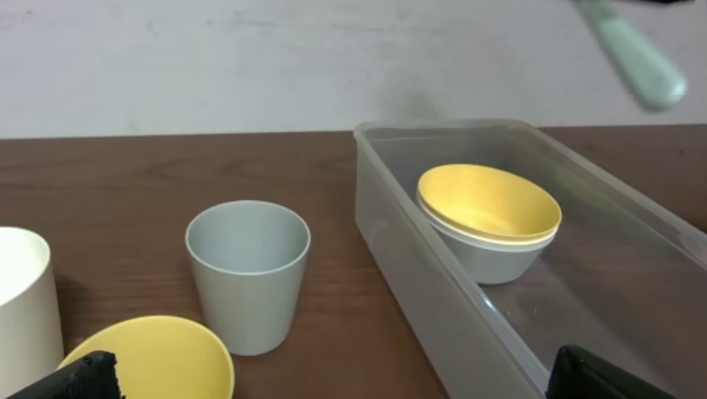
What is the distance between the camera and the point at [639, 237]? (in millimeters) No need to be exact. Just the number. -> 335
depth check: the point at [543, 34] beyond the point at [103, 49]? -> yes
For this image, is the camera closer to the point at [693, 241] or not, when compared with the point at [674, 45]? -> yes
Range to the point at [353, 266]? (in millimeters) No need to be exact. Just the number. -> 395
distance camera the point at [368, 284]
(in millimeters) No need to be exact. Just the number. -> 378
